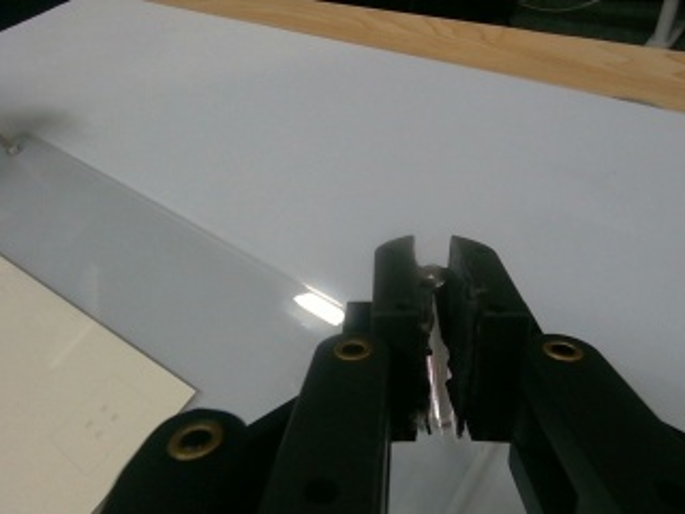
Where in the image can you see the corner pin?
[433,275]

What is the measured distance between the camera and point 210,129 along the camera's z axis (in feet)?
0.918

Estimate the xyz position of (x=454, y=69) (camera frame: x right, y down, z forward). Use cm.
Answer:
(6.6, -11.0, 26.8)

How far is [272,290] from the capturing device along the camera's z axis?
18.7 centimetres

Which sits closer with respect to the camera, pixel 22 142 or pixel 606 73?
pixel 606 73

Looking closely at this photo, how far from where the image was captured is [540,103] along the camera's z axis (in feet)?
0.752

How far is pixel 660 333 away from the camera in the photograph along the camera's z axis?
0.140 m

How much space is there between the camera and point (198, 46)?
0.367 metres

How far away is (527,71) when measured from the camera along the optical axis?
11.31 inches

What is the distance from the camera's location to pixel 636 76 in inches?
10.27

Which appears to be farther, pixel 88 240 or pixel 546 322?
pixel 88 240

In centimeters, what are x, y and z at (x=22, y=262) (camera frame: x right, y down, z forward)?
(-15.0, 0.2, 23.3)

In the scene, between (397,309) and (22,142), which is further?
(22,142)

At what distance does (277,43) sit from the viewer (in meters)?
0.341

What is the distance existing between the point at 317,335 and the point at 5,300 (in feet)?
0.482

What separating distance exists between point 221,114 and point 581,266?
22.3 centimetres

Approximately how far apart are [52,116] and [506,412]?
0.364 meters
